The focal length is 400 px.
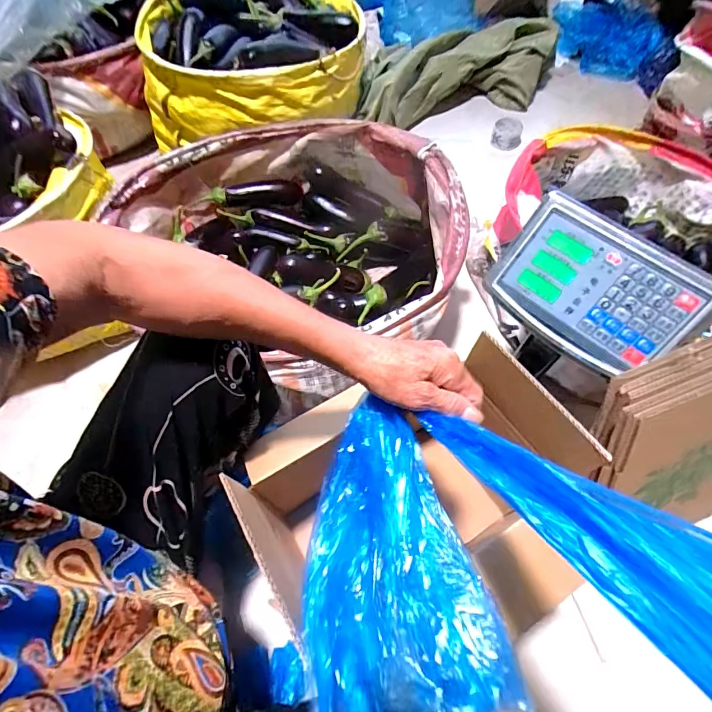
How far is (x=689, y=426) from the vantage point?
484 millimetres

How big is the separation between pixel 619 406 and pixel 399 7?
4.599 ft

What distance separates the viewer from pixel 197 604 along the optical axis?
0.407 meters

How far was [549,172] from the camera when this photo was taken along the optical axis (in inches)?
35.13

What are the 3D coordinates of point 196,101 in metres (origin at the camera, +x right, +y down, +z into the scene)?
(-0.336, -0.537, 0.823)

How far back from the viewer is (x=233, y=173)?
0.873 m

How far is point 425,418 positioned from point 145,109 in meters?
1.112

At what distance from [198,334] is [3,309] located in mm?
128

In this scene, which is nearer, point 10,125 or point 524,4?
point 10,125

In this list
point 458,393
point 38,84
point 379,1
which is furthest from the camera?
point 379,1

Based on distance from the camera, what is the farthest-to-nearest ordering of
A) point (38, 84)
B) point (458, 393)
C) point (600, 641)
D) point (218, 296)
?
1. point (38, 84)
2. point (600, 641)
3. point (458, 393)
4. point (218, 296)

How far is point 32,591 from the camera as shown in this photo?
9.75 inches

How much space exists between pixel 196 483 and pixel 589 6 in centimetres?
174.5

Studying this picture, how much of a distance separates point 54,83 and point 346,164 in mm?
698

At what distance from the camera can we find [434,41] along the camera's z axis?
1.073m

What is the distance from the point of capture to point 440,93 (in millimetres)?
1178

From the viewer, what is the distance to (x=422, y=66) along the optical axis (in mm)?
1076

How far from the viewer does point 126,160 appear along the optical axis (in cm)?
112.2

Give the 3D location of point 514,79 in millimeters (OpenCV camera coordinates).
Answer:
(474, -832, 1175)

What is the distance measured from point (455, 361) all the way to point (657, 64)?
152.3cm

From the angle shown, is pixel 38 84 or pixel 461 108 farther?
pixel 461 108

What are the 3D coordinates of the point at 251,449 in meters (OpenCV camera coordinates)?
(-0.129, 0.115, 0.501)

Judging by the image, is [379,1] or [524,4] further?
[379,1]
